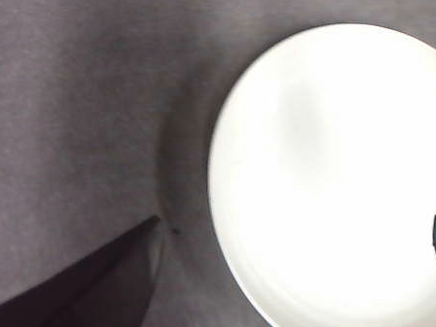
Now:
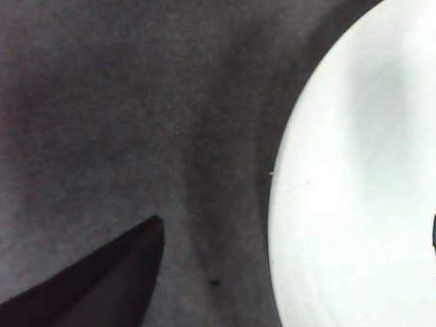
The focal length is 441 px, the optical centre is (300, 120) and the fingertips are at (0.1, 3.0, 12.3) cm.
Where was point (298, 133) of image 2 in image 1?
[227, 126]
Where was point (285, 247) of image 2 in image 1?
[223, 212]
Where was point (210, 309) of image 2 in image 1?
[173, 250]
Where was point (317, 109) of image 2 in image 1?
[241, 111]
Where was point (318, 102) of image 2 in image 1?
[241, 107]
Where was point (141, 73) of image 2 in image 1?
[127, 93]
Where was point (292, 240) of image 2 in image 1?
[228, 207]
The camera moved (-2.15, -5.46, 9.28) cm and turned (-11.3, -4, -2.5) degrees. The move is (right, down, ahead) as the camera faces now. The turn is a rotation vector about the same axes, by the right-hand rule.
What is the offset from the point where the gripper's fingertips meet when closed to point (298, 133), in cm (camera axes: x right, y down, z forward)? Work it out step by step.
Match in image 1: (227, 126)
Lens distortion: small
Corrected for the turn = (227, 126) rotated by (11.3, 4, 2.5) degrees = (259, 36)
Parallax in y = 36 − 133 = -97 px
Pixels from centre = 36 − 120 = -84 px
Depth = (focal length × move down − pixels from centre × move ahead) ÷ parallax = (441 × (-5.46) − (-84) × 9.28) ÷ (-97) = (-2407.86 − (-779.52)) ÷ (-97) = -1628.34 ÷ (-97) = 16.8 cm
Right of the camera = (x − centre x) × depth ÷ focal length = (298 − 300) × 16.8 ÷ 441 = -0.1 cm
Down from the camera = (y − centre y) × depth ÷ focal length = (133 − 120) × 16.8 ÷ 441 = 0.5 cm
Offset = (right, down, depth) − fingertips = (-0.1, 0.5, 16.8) − (0.1, 3.0, 12.3) = (-0.2, -2.5, 4.5) cm
Between the fingers? no
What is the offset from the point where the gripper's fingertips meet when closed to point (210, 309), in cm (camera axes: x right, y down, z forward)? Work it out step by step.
Match in image 1: (173, 250)
Lens distortion: small
Corrected for the turn = (173, 250) rotated by (11.3, 4, 2.5) degrees = (206, 153)
Parallax in y = 153 − 309 = -156 px
Pixels from centre = 153 − 120 = 33 px
Depth = (focal length × move down − pixels from centre × move ahead) ÷ parallax = (441 × (-5.46) − 33 × 9.28) ÷ (-156) = (-2407.86 − 306.24) ÷ (-156) = -2714.1 ÷ (-156) = 17.4 cm
Right of the camera = (x − centre x) × depth ÷ focal length = (210 − 300) × 17.4 ÷ 441 = -3.6 cm
Down from the camera = (y − centre y) × depth ÷ focal length = (309 − 120) × 17.4 ÷ 441 = 7.5 cm
Offset = (right, down, depth) − fingertips = (-3.6, 7.5, 17.4) − (0.1, 3.0, 12.3) = (-3.7, 4.5, 5.1) cm
Between the fingers? no
